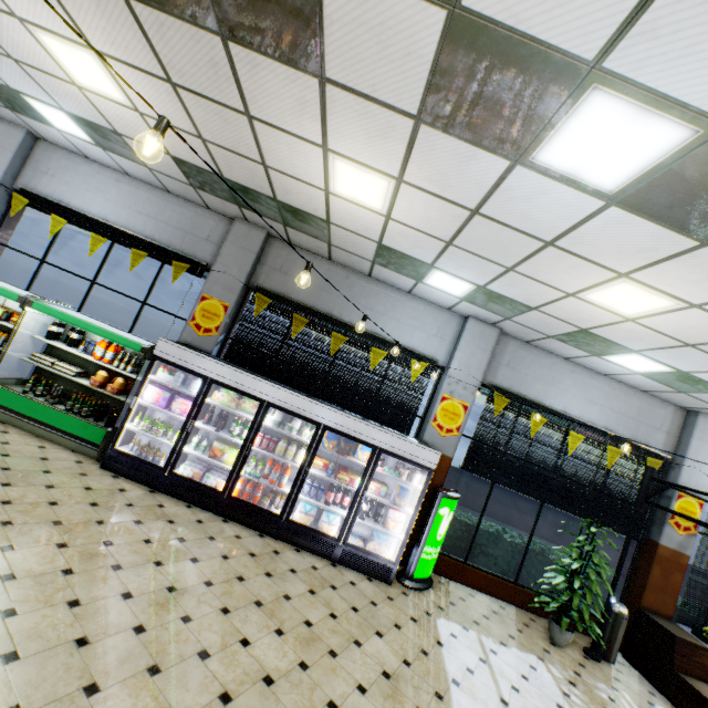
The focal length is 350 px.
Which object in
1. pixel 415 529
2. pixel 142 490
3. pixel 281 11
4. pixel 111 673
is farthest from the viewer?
pixel 415 529

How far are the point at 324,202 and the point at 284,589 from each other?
17.2 ft

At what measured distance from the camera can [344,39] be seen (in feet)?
8.35

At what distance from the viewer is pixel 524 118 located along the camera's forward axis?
8.47 ft

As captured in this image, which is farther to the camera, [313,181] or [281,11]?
[313,181]

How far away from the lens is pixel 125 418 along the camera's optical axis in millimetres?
5789

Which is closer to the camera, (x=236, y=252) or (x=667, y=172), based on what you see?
(x=667, y=172)

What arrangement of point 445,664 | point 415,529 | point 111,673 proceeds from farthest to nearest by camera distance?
point 415,529
point 445,664
point 111,673

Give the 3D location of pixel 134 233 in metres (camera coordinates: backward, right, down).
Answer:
(-7.04, -4.36, -2.39)

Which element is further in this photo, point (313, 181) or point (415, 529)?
point (415, 529)

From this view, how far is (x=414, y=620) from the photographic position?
5.10m

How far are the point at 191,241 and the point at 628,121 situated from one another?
7140 mm

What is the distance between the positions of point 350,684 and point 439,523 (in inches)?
122

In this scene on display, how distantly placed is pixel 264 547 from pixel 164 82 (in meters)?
6.13

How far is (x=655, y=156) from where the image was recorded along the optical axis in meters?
2.46

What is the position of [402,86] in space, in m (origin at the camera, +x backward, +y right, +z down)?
(-2.73, 0.37, -2.06)

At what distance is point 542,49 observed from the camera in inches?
83.0

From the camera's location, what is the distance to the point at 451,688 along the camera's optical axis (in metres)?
4.05

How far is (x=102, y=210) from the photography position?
7195 millimetres

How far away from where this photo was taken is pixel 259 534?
5684 millimetres

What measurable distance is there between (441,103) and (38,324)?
24.9ft

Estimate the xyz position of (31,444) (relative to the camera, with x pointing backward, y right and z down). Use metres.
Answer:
(-5.57, -5.08, 1.42)

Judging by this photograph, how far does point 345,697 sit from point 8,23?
26.0ft
